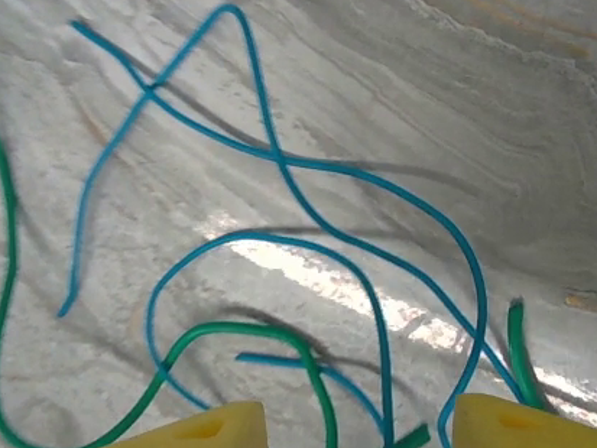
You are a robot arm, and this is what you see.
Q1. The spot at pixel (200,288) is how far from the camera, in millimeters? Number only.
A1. 156

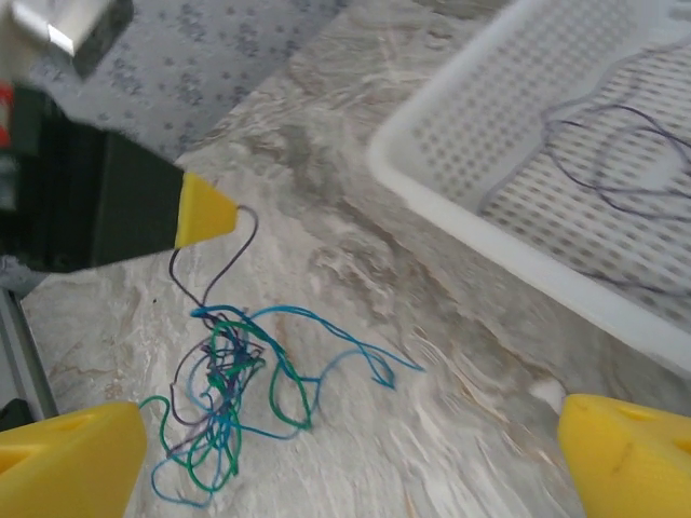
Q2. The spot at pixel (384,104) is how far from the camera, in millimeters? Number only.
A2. 475

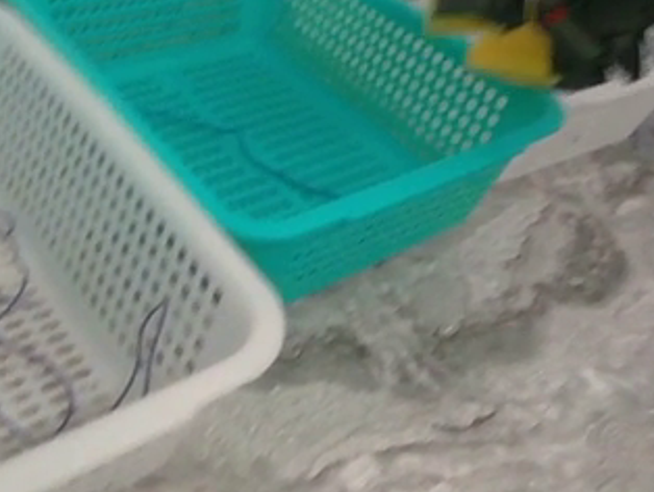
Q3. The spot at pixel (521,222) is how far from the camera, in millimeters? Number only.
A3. 618

